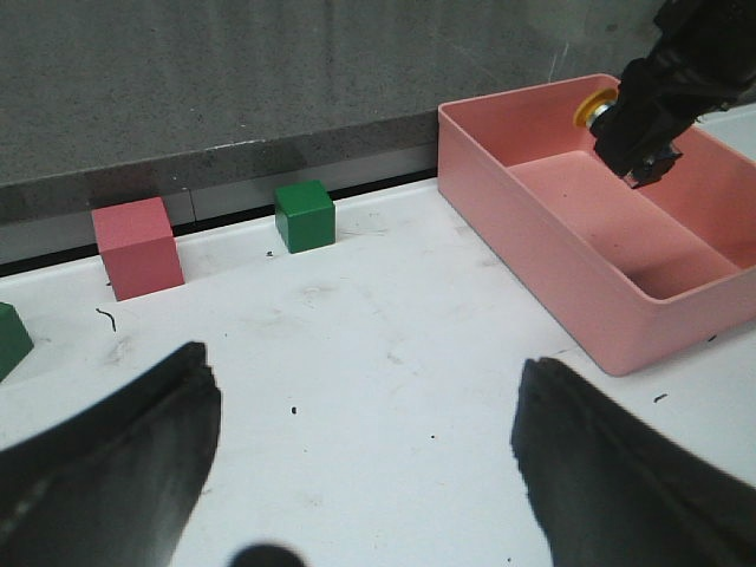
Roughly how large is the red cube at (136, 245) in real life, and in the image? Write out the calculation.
Physical size ≈ 8.2 cm
Edges: (126, 203), (148, 292)
Size in pixels = √((148 - 126)² + (292 - 203)²) = 92 px
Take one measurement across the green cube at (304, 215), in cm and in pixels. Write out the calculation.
Physical size ≈ 6.7 cm
Edges: (298, 183), (312, 249)
Size in pixels = √((312 - 298)² + (249 - 183)²) = 67 px
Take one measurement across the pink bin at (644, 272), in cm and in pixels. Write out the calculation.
Physical size ≈ 31.7 cm
Edges: (517, 90), (732, 325)
Size in pixels = √((732 - 517)² + (325 - 90)²) = 319 px
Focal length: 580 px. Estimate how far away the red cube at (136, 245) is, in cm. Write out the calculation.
Distance = focal length × physical size / size in pixels = 580 × 8.2 / 92 = 51.7 cm
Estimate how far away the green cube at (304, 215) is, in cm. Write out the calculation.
Distance = focal length × physical size / size in pixels = 580 × 6.7 / 67 = 58.0 cm
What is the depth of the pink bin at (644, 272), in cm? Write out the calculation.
Distance = focal length × physical size / size in pixels = 580 × 31.7 / 319 = 57.6 cm
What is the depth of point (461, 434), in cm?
42.9
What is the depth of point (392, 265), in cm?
56.7
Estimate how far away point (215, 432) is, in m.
0.109
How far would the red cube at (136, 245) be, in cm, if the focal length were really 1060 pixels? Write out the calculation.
Distance = focal length × physical size / size in pixels = 1060 × 8.2 / 92 = 94.5 cm
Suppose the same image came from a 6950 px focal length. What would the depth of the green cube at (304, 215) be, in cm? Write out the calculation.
Distance = focal length × physical size / size in pixels = 6950 × 6.7 / 67 = 695.0 cm
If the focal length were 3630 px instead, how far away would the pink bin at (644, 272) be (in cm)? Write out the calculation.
Distance = focal length × physical size / size in pixels = 3630 × 31.7 / 319 = 360.7 cm
